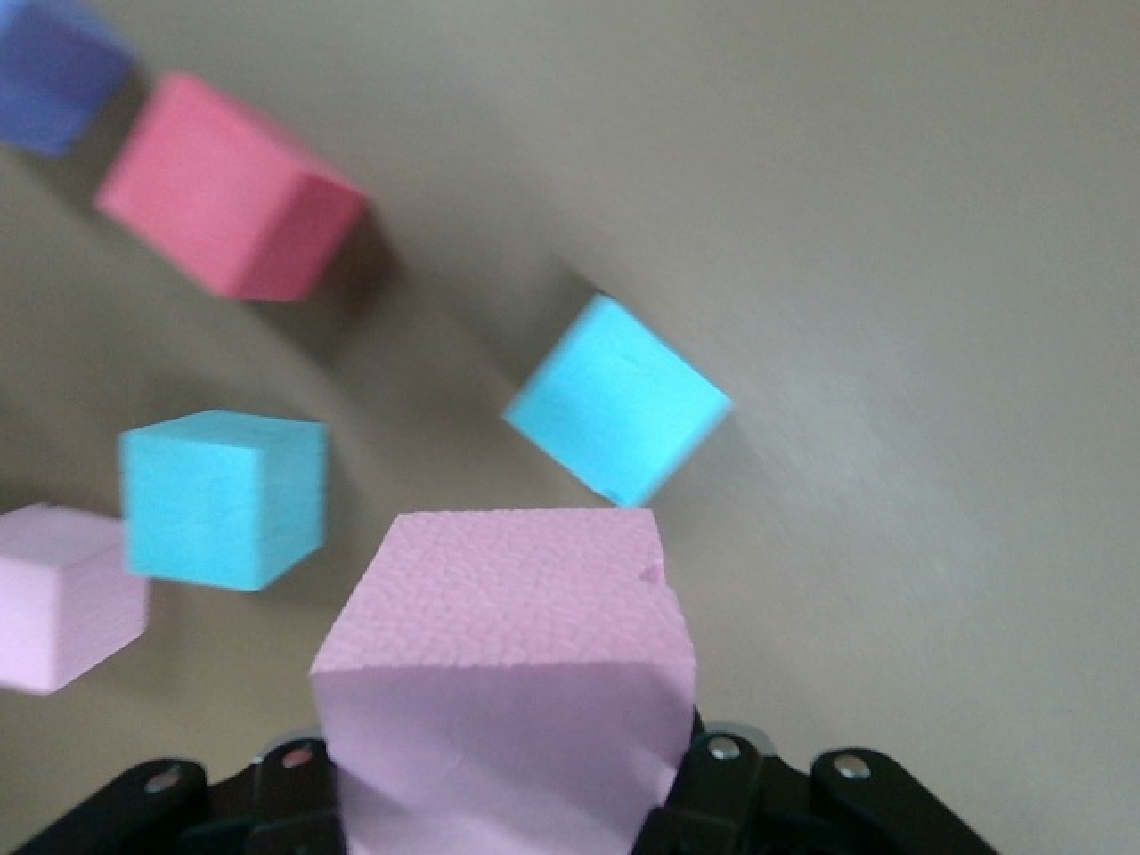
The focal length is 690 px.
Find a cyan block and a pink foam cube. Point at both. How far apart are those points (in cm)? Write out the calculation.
Cyan block: pixel (611, 405), depth ≈ 25.5 cm
Pink foam cube: pixel (73, 606), depth ≈ 30.4 cm
Difference across the image ≈ 25.2 cm
Depth difference = 30.4 - 25.5 = 4.9 cm
Straight-line distance = sqrt(difference across the image^2 + depth difference^2) = sqrt(25.2^2 + 4.9^2) = 25.7 cm
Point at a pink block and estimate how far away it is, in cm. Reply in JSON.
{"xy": [246, 212], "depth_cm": 25.7}
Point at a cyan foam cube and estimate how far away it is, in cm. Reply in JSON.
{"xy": [223, 488], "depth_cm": 27.9}
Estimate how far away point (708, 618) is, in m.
0.328
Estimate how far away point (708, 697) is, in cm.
33.4
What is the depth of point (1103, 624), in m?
0.311
